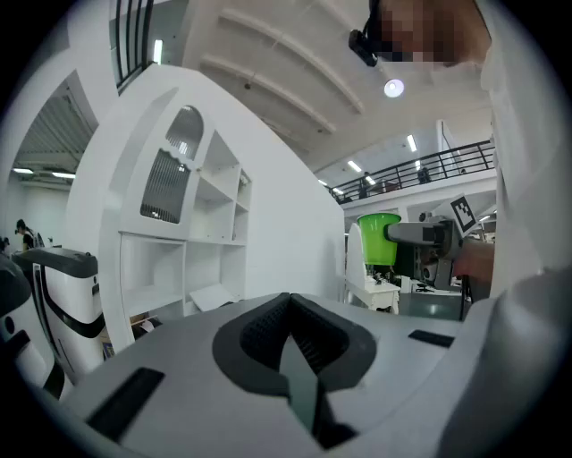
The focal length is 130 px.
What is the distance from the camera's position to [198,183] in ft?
2.18

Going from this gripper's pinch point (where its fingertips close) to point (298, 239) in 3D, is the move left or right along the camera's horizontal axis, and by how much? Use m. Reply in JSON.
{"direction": "right", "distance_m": 0.142}

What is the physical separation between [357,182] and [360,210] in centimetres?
153.9

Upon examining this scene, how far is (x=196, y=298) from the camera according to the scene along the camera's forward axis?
815 mm

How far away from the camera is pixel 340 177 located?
534.4 centimetres

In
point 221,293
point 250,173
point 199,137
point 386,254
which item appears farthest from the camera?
point 250,173

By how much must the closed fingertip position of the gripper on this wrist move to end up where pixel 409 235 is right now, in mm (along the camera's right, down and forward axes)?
(159, -41, 38)

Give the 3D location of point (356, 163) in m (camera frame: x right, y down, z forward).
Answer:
(2.829, -2.618, 4.941)

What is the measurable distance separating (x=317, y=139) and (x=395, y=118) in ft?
8.73

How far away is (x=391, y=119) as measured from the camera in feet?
9.24

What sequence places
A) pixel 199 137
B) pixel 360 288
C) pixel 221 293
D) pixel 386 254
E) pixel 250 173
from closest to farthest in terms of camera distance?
pixel 386 254 < pixel 199 137 < pixel 221 293 < pixel 250 173 < pixel 360 288

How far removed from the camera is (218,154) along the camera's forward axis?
2.842 ft

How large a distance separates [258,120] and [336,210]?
85.03 inches

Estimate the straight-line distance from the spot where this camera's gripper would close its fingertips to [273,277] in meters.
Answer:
1.41

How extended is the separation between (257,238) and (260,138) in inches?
52.38

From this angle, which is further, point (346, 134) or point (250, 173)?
point (346, 134)

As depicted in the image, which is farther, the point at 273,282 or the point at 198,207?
the point at 273,282

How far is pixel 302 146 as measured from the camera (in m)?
4.26

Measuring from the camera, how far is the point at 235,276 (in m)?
1.17

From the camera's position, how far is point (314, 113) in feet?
11.40

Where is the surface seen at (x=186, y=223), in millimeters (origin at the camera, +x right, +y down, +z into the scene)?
(-445, -14, 512)

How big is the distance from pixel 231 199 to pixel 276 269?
907 mm

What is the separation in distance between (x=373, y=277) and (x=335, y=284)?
2.817 feet

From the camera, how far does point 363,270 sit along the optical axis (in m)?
1.53

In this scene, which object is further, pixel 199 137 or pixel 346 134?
pixel 346 134

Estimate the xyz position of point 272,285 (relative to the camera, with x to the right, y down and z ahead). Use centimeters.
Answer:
(-16.9, 64.7, 139.3)

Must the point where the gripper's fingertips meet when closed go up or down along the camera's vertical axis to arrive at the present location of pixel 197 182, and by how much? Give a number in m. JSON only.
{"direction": "up", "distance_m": 0.266}
